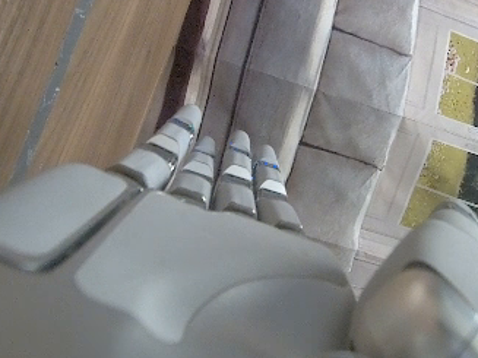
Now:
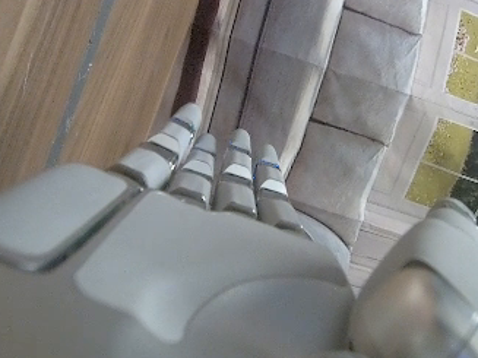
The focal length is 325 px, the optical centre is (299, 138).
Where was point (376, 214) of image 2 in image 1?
[371, 241]
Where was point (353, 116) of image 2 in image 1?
[344, 139]
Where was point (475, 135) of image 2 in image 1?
[470, 157]
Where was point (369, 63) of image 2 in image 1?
[360, 85]
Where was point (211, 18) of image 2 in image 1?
[195, 39]
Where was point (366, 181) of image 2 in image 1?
[359, 207]
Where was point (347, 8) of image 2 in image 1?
[336, 28]
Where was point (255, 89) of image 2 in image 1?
[242, 113]
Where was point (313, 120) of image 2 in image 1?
[303, 144]
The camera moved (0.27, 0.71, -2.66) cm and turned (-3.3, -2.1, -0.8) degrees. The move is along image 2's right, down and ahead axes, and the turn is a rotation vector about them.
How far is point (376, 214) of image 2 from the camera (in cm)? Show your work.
In image 1: (371, 241)
Lens distortion: small, but non-square pixels can throw off triangulation
Depth ≈ 62.0 cm
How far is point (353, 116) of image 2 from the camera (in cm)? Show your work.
In image 1: (344, 139)
Lens distortion: small
With the camera's turn undone = (344, 139) rotated by (3.3, 2.1, 0.8) degrees = (356, 121)
Disparity in y = 121 - 116 = 5 px, too small to triangulate
Depth ≈ 58.4 cm
